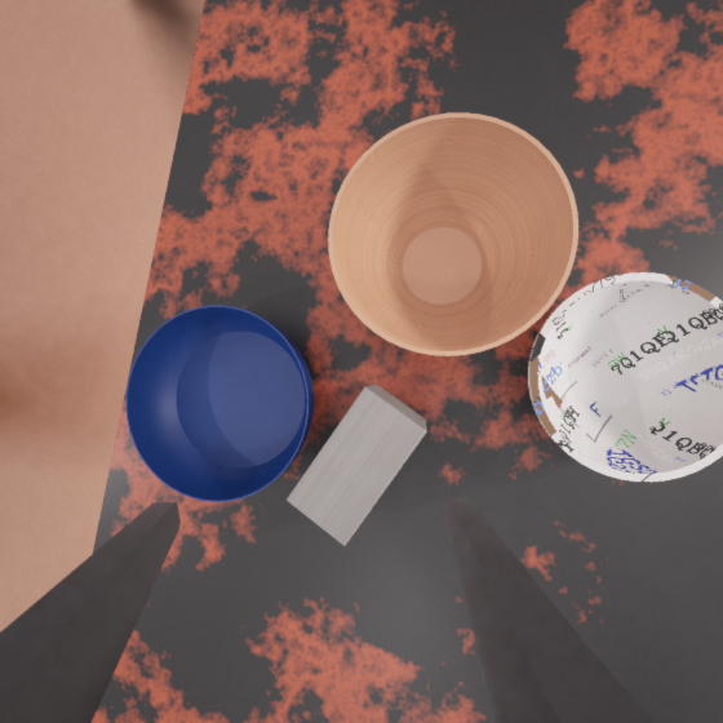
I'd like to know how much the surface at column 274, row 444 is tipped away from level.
0°
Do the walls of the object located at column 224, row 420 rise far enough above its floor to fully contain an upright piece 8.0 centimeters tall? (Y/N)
N
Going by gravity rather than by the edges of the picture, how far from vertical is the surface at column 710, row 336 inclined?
23°
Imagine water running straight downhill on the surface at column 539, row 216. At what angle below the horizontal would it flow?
65°
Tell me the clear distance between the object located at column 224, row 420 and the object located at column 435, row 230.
5.7 centimeters
